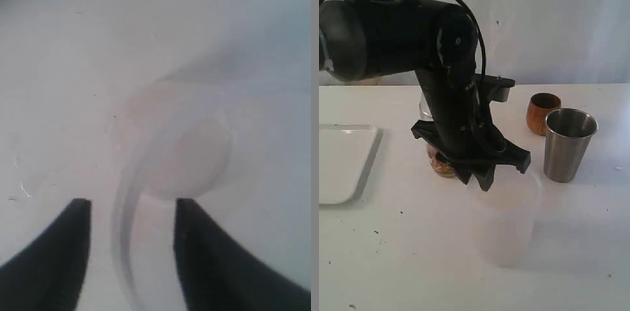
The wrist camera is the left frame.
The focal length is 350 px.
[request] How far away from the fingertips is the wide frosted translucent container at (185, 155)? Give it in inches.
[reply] Around 5.2 inches to the wide frosted translucent container at (185, 155).
